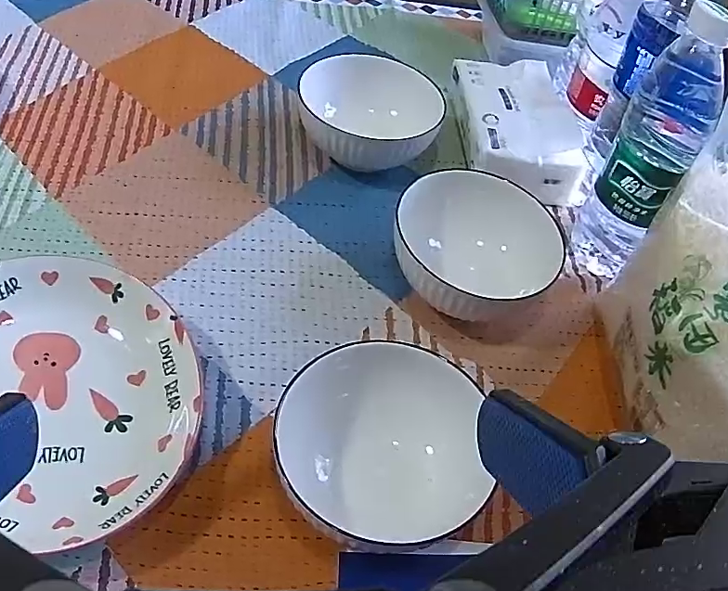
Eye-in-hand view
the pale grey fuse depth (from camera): not found
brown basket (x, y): no brown basket in view
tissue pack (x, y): column 521, row 138
